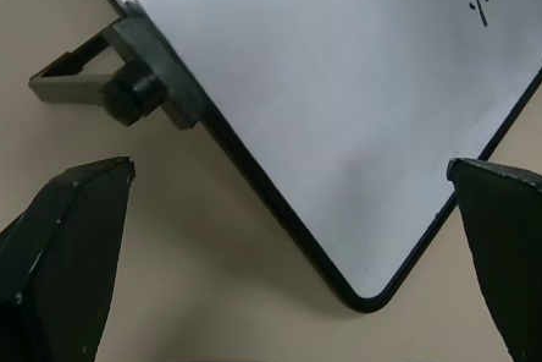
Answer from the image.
- How wide is the small black knob at <133, 93> from the gripper's point of view, in mm?
- 12mm.
